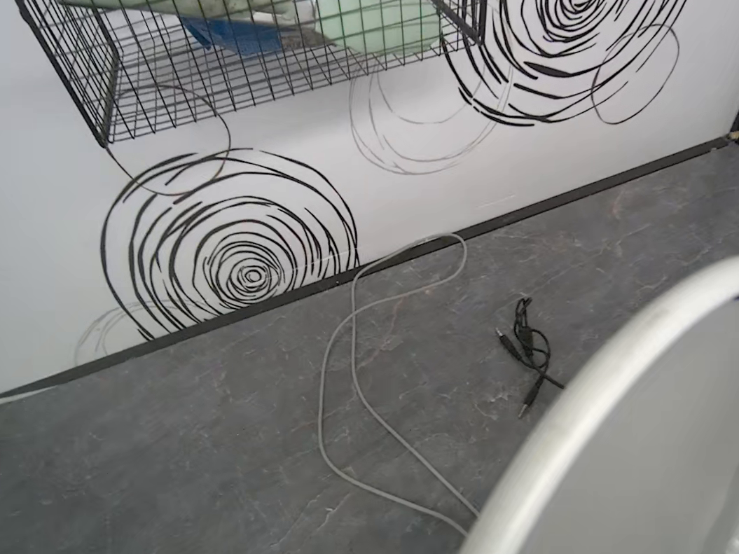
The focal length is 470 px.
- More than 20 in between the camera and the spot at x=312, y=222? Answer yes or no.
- yes
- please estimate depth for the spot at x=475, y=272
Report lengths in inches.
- 23.6 in
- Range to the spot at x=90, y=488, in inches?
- 19.2 in
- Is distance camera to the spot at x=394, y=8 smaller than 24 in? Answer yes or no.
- yes
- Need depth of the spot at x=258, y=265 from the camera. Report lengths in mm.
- 634 mm
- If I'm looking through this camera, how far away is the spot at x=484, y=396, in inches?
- 18.9 in
